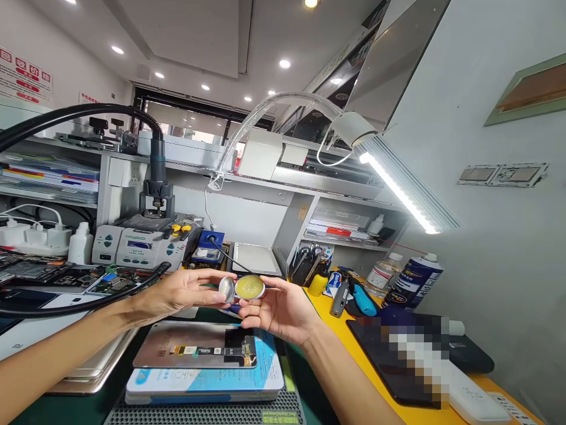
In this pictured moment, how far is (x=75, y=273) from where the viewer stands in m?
0.34

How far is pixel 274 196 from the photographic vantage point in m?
0.68

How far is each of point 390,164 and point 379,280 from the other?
52.3 centimetres

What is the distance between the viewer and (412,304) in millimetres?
515

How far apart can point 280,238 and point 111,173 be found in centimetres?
55.4

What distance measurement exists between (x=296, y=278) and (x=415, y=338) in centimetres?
31.0

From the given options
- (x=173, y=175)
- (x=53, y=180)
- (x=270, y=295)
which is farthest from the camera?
(x=173, y=175)

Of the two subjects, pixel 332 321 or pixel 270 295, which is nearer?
pixel 270 295

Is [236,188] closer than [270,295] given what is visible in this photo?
No

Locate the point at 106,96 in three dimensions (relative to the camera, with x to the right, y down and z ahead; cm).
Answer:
(-267.7, -234.1, 253.9)

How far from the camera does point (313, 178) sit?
0.50 meters

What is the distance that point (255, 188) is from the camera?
2.137 ft

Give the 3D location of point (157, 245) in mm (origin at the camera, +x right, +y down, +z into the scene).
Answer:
(-286, 100, 397)

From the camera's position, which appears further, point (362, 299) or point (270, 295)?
point (362, 299)

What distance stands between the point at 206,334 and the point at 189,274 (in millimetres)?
127

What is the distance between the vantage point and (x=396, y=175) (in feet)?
0.75

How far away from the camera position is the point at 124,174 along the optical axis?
0.41m

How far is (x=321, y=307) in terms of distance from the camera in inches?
18.75

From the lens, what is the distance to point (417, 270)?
0.51m

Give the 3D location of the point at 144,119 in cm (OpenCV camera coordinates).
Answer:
(-25.1, -22.5, 31.3)

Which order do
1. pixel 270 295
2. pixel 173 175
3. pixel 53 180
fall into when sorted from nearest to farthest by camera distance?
pixel 270 295
pixel 53 180
pixel 173 175

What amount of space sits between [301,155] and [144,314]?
0.50 m

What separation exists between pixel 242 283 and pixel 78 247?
39.9 cm
